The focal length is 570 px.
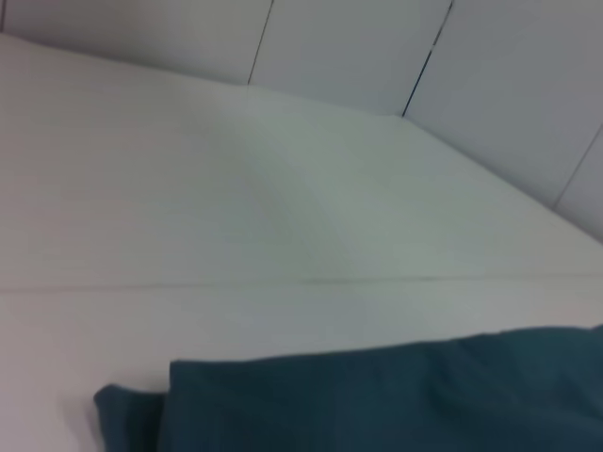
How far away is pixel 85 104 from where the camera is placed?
2.233 ft

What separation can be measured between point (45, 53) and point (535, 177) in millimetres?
819

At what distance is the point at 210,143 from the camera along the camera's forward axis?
2.312ft

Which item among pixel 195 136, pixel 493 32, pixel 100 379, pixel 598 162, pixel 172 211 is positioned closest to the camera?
pixel 100 379

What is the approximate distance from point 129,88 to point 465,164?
61.0 cm

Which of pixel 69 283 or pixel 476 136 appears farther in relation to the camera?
pixel 476 136

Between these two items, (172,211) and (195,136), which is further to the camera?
(195,136)

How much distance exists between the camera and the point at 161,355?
34.7 centimetres

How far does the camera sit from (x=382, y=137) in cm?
102.9

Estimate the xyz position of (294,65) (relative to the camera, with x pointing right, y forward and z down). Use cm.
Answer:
(-0.2, 106.3, -30.5)

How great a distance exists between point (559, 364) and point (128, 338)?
36.0 cm

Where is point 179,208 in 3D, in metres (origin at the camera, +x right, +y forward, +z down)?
(-0.106, 0.524, -0.020)

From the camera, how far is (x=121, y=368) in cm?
32.6

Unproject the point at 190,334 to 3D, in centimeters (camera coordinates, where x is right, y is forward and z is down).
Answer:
(-6.7, 37.1, 6.8)

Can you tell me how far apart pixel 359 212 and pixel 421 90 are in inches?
26.10

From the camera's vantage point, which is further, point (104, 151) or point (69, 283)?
point (104, 151)

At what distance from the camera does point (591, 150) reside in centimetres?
95.2

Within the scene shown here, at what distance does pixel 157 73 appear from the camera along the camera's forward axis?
0.91 meters

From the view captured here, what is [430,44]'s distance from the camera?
3.933 feet

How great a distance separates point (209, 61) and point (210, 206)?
1.660 ft

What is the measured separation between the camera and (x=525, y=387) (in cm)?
43.2

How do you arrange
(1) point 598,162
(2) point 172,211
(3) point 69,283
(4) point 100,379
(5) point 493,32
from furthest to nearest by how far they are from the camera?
1. (5) point 493,32
2. (1) point 598,162
3. (2) point 172,211
4. (3) point 69,283
5. (4) point 100,379

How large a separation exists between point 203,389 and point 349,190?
435mm
